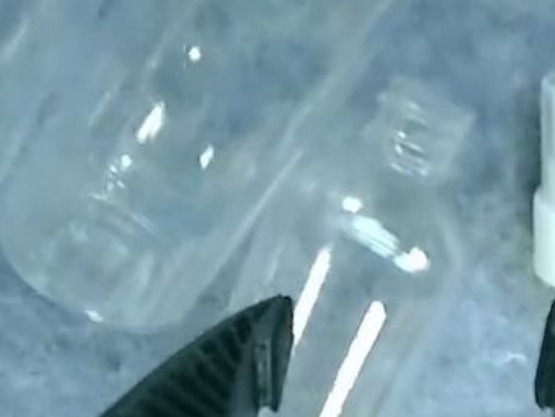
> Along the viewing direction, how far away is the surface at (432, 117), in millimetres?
134
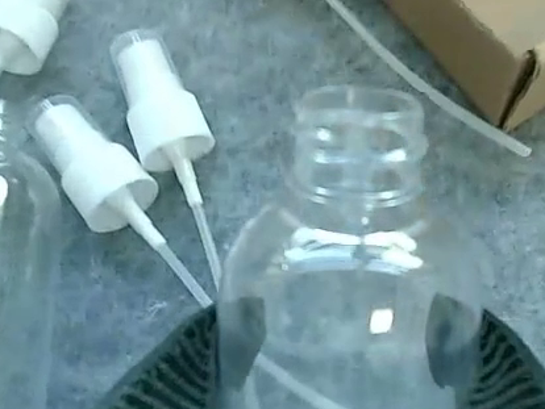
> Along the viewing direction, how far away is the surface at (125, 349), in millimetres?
176
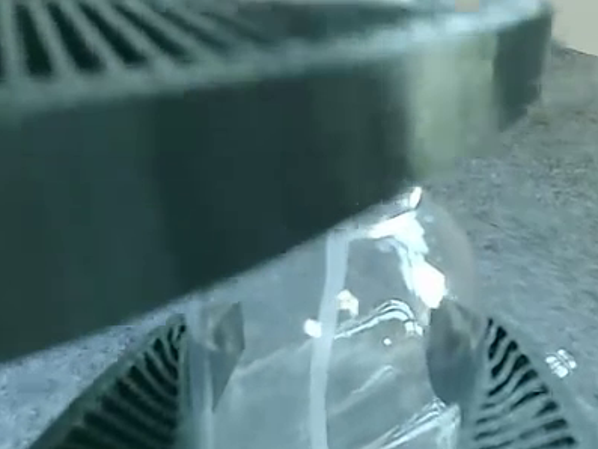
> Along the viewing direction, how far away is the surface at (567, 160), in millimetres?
366
